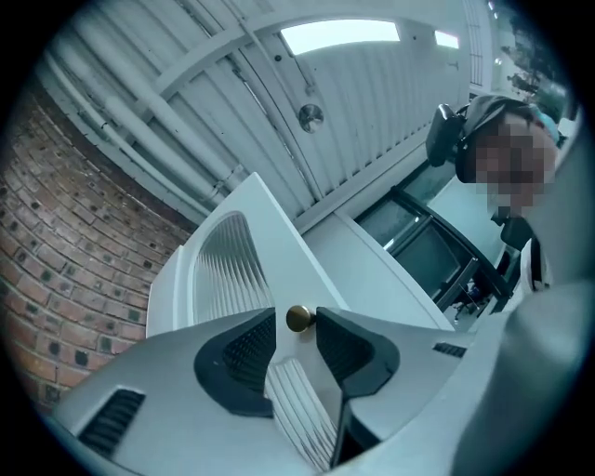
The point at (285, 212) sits six feet from the camera.
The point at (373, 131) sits five feet from the camera.
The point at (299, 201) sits six feet from the camera.
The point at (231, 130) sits three feet from the camera.
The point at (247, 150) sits three feet from the camera.
